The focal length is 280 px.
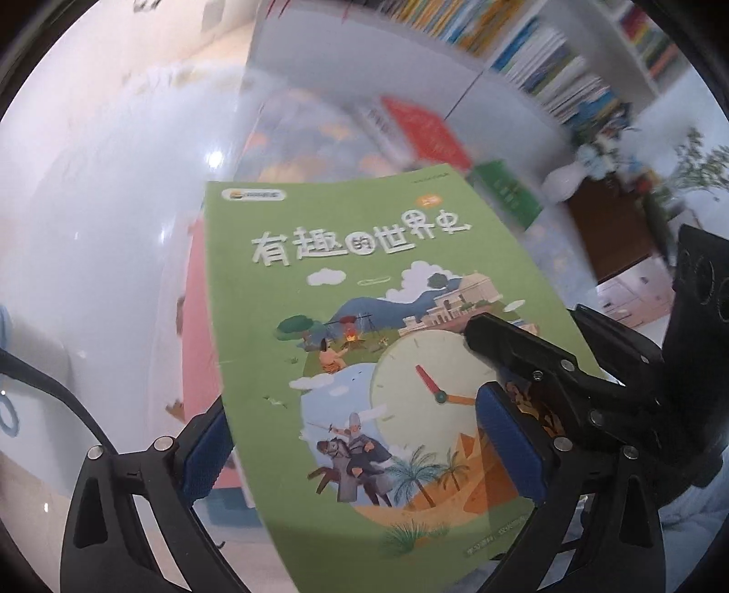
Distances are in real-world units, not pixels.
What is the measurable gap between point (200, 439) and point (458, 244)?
0.553ft

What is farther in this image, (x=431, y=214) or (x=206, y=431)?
(x=431, y=214)

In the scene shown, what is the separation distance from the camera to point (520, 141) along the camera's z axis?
1.958ft

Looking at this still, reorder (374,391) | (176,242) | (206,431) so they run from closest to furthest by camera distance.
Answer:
(206,431) → (374,391) → (176,242)

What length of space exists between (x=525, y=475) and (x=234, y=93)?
575 millimetres

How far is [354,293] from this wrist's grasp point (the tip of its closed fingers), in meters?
0.043

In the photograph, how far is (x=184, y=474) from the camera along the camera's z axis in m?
0.058

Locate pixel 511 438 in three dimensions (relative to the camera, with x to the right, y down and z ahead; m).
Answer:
(0.052, 0.047, 0.079)

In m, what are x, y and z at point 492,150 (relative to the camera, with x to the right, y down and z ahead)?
(0.353, -0.409, 0.609)

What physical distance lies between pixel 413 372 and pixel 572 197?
0.948 m

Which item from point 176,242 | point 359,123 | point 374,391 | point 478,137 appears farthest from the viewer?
point 478,137

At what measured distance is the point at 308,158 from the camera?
332mm

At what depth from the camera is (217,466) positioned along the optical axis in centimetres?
7.7

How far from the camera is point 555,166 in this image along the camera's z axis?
647 mm

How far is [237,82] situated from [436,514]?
0.634 m

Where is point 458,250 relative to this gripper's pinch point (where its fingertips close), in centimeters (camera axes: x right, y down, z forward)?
(6.1, -6.7, 3.4)

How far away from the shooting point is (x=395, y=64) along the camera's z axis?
0.448 metres

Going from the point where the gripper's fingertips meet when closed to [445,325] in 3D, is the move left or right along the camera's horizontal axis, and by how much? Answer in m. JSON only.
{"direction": "right", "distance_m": 0.043}

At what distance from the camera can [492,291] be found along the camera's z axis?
149 millimetres

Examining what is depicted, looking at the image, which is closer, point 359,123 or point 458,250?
point 458,250

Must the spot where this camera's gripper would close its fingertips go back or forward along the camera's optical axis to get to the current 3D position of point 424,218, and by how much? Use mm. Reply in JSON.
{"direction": "forward", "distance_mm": 47}

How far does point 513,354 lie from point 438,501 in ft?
0.240

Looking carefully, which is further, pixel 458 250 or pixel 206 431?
pixel 458 250

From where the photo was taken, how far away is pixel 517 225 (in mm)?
465

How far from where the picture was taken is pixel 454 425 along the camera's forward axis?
11.2 centimetres

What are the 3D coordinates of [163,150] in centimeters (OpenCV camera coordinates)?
(-25.8, -20.0, 25.8)

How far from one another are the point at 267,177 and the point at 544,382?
1.084 ft
